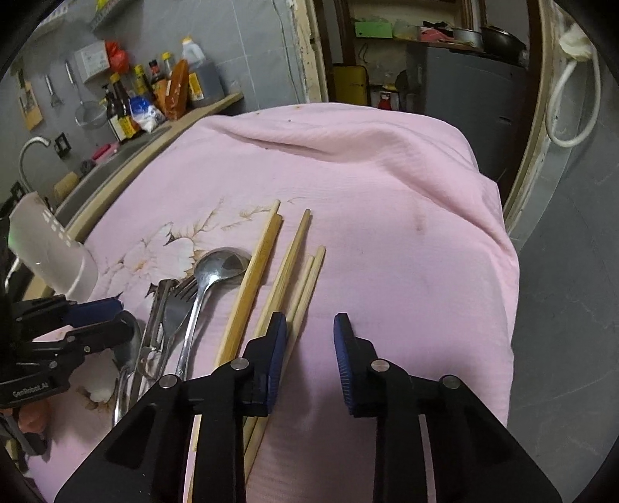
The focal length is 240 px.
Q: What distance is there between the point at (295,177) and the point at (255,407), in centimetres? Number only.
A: 19.4
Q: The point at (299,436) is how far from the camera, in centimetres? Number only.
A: 9.0
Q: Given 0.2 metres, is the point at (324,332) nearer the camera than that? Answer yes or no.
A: Yes
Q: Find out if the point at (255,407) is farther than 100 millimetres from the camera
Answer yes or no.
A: No
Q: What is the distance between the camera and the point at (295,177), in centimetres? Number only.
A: 21.3
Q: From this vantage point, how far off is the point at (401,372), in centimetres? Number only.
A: 7.4
